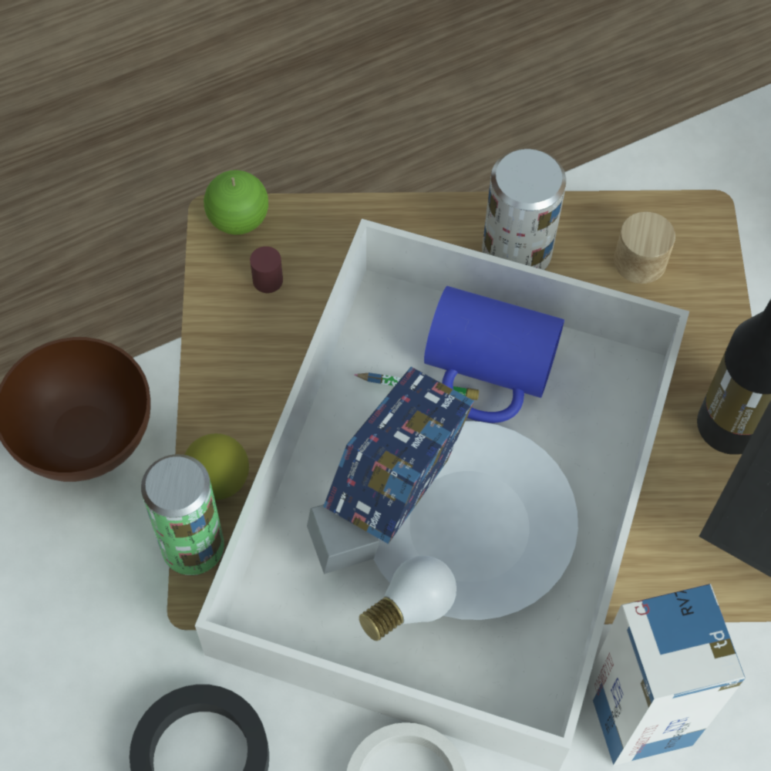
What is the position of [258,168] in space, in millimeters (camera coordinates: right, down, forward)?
(-193, -330, 2236)

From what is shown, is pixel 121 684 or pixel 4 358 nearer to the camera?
pixel 121 684

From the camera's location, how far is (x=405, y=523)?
124.9 cm

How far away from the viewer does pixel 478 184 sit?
222.6cm

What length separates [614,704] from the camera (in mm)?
1116

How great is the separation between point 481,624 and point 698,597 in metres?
0.234

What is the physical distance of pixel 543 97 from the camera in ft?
7.563

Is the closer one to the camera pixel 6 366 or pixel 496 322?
pixel 496 322

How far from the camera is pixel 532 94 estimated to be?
2308 mm

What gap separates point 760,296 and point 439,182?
3.040ft

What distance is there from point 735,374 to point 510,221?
24.2cm

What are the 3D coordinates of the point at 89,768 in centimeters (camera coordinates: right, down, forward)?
(-23.3, 30.2, 115.9)

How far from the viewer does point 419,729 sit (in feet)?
3.778

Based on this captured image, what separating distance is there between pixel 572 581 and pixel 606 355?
22.2 cm

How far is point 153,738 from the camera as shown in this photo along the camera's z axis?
1.150 metres

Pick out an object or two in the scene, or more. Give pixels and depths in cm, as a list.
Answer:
- bulb (412, 597): 115.1 cm

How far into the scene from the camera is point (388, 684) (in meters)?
1.115

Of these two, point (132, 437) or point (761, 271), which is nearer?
point (132, 437)
